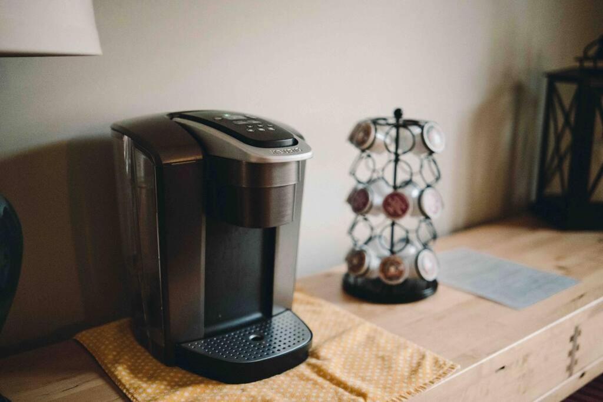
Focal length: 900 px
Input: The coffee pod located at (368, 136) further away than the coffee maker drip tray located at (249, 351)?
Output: Yes
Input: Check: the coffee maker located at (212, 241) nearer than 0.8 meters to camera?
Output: No
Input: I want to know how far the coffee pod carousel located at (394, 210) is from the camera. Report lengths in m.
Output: 1.33
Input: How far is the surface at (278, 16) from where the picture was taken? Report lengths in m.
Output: 1.36
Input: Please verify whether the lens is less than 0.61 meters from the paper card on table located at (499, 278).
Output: No
